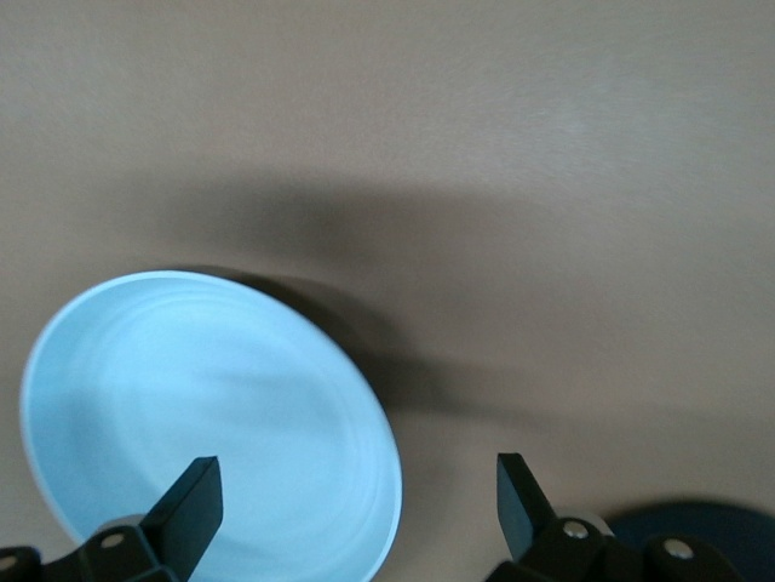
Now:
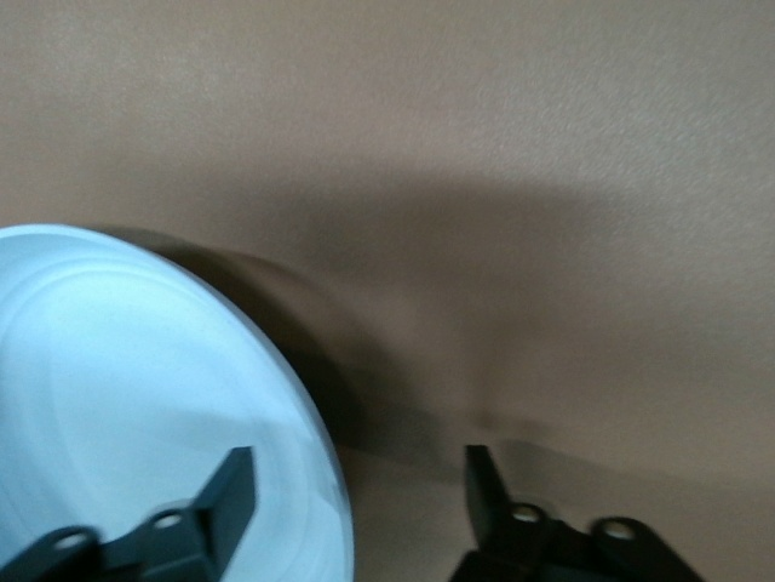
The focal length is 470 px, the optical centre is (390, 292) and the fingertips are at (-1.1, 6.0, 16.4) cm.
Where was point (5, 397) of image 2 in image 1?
[101, 421]
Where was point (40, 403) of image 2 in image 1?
[131, 421]
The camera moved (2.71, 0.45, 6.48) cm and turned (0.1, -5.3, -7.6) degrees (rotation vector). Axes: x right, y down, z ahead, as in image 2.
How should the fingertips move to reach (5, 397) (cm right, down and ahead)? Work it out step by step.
Same point in image 1: (101, 421)
Lens distortion: small
Without the rotation = (101, 421) rotated by (-0.1, 5.3, 7.6) degrees = (144, 381)
Shift in x = 144 − 5 = 139 px
Pixels from centre = 144 − 390 = -246 px
Depth = (focal length × move right − pixels from centre × move ahead) / shift = (470 × 2.71 − (-246) × 6.48) / 139 = (1273.7 − (-1594.08)) / 139 = 2867.78 / 139 = 20.6 cm
Right of the camera ≈ -17.1 cm
Down from the camera ≈ 4.6 cm
From the fingertips = (right, down, depth) − fingertips = (-17.1, 4.6, 20.6) − (-1.1, 6.0, 16.4) = (-16.0, -1.4, 4.2) cm
Would closing now pinch that exact spot? no
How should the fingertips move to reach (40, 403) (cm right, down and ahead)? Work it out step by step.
Same point in image 1: (131, 421)
Lens distortion: small
Without the rotation = (131, 421) rotated by (-0.1, 5.3, 7.6) degrees = (171, 385)
Shift in x = 171 − 40 = 131 px
Pixels from centre = 171 − 390 = -219 px
Depth = (focal length × move right − pixels from centre × move ahead) / shift = (470 × 2.71 − (-219) × 6.48) / 131 = (1273.7 − (-1419.12)) / 131 = 2692.82 / 131 = 20.6 cm
Right of the camera ≈ -15.6 cm
Down from the camera ≈ 4.9 cm
From the fingertips = (right, down, depth) − fingertips = (-15.6, 4.9, 20.6) − (-1.1, 6.0, 16.4) = (-14.5, -1.1, 4.2) cm
Would closing now pinch that exact spot? no
